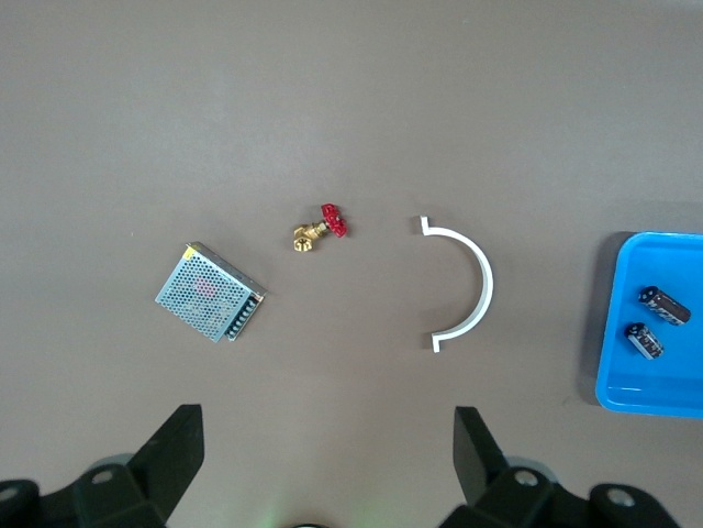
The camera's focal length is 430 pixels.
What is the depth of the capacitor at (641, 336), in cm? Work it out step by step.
Actual size ~ 5.7 cm
Edges: (631, 324), (658, 357)
Size in the image = sqrt((658 - 631)**2 + (357 - 324)**2) = 43 px
Distance from the camera = focal length * actual size / size in the image = 430 * 5.7 / 43 = 57.0 cm
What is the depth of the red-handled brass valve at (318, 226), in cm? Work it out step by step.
Actual size ~ 7.3 cm
Edges: (294, 237), (341, 217)
Size in the image = sqrt((341 - 294)**2 + (237 - 217)**2) = 51 px
Distance from the camera = focal length * actual size / size in the image = 430 * 7.3 / 51 = 61.5 cm
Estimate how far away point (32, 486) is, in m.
0.11
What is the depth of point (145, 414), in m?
0.69
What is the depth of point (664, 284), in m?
0.61
